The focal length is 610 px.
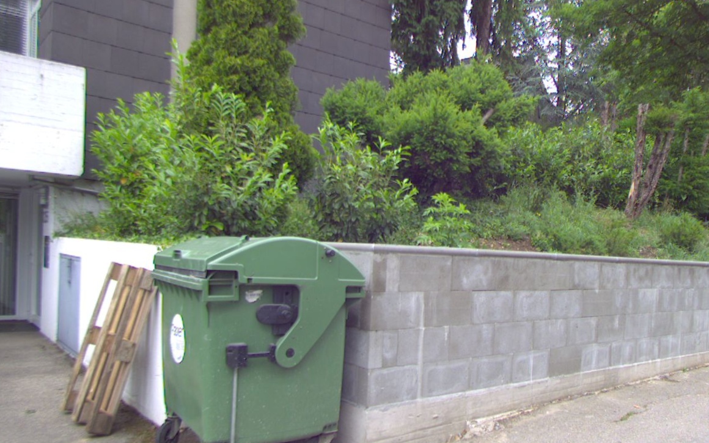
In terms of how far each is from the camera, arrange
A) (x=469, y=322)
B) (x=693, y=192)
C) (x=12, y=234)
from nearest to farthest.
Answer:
(x=469, y=322) → (x=12, y=234) → (x=693, y=192)

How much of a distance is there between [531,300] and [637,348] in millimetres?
1811

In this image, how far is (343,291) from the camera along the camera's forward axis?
3.75m

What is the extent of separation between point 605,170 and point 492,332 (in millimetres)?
8151

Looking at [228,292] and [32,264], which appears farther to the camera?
[32,264]

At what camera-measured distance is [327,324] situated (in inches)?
145

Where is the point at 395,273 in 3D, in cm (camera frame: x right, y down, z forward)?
(29, 34, 415)

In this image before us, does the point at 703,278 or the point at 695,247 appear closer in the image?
the point at 703,278

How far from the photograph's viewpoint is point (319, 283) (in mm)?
3700

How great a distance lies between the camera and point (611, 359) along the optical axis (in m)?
5.65

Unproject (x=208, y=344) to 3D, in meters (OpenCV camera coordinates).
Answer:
(-0.80, 0.66, 3.42)

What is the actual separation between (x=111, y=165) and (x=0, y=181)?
388cm

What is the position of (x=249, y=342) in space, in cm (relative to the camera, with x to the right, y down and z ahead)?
(-58, 66, 347)

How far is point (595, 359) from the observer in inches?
217

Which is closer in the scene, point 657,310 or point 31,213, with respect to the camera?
point 657,310

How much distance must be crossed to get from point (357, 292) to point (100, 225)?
16.0 feet

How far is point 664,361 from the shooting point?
20.5 feet

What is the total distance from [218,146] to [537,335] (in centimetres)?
323

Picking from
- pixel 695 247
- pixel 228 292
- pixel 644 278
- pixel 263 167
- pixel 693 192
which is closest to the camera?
pixel 228 292

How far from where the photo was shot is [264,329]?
3.59 metres

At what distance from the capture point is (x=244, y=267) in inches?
135

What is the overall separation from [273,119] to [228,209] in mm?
1111

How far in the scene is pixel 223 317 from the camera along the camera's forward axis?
3487mm
